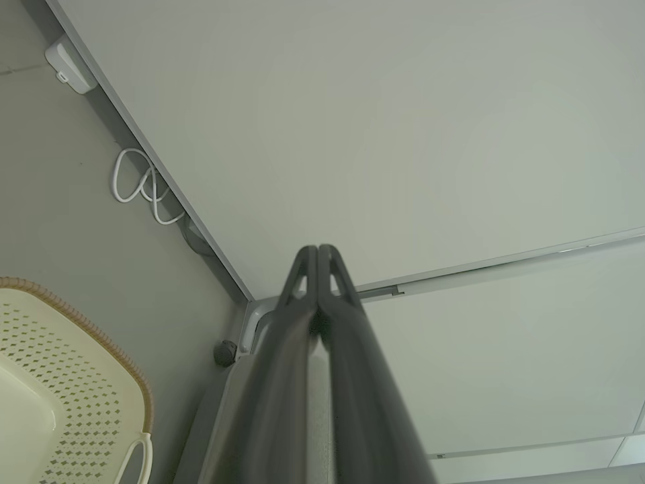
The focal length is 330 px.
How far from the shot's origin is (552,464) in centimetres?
132.4

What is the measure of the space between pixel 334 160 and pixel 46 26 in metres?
0.621

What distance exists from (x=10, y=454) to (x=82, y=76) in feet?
2.112

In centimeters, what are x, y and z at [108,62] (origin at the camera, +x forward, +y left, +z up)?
(60.3, 40.5, 34.1)

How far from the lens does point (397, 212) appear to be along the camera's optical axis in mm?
770

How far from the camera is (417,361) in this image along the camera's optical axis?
3.654ft

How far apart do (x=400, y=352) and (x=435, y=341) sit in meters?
0.122

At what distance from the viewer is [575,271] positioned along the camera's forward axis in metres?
0.823

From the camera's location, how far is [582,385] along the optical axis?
1.118 meters

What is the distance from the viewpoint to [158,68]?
606 mm

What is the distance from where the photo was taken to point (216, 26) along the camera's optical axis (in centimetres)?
55.9

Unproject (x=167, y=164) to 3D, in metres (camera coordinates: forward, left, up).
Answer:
(0.730, 0.344, 0.173)

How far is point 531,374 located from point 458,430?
459 millimetres

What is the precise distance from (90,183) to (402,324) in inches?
34.36

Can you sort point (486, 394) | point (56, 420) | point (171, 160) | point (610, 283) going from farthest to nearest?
point (486, 394)
point (610, 283)
point (171, 160)
point (56, 420)

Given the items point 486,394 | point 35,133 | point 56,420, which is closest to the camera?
point 56,420

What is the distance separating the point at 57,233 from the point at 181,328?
0.341m

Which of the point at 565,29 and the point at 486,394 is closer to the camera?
the point at 565,29

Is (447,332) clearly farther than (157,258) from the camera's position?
Yes

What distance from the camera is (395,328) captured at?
3.355 feet

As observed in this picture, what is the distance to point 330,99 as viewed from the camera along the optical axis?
62.4 cm

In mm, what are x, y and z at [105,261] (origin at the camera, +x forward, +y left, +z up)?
(629, 414, -37)

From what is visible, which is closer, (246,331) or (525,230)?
(525,230)
